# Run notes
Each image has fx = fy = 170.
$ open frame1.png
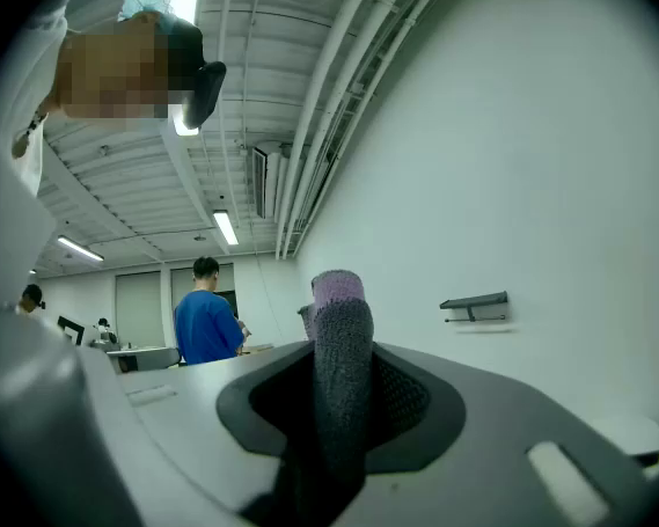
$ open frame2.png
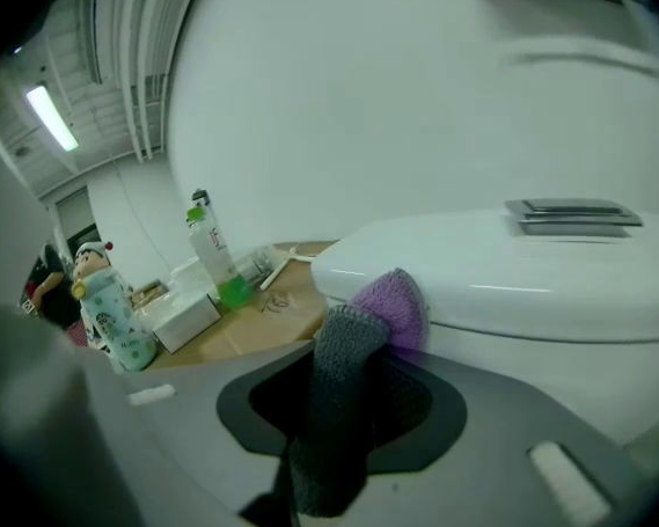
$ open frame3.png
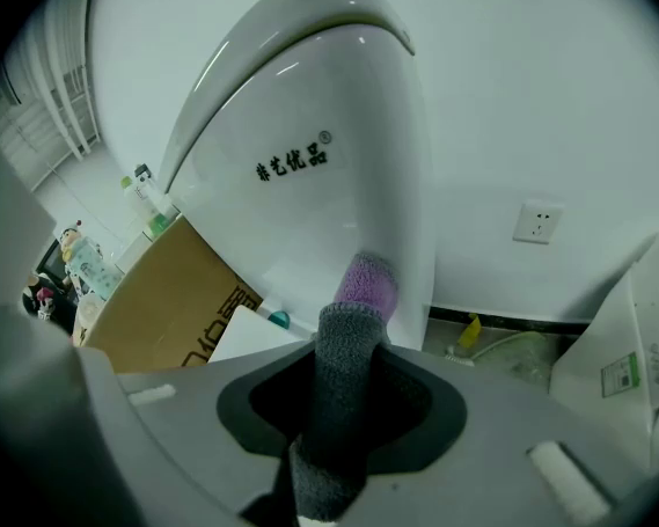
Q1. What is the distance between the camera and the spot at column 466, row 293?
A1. 0.42 meters.

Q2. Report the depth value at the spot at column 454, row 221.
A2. 0.29 meters.

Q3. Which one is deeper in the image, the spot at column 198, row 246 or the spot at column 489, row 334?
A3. The spot at column 489, row 334.

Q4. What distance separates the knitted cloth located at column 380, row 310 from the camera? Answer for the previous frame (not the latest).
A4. 0.09 meters.

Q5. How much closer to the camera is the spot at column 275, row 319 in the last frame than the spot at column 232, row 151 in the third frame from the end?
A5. 1.27 meters.

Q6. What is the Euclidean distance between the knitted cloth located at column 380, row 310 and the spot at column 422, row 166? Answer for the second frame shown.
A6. 0.27 meters.

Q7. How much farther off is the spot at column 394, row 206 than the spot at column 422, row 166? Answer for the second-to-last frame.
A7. 0.07 meters.

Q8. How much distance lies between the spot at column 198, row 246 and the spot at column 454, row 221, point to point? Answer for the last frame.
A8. 0.52 meters.

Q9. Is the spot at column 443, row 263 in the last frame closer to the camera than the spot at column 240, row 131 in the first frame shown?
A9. Yes.

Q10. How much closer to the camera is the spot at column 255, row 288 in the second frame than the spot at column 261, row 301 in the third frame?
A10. 0.10 meters.

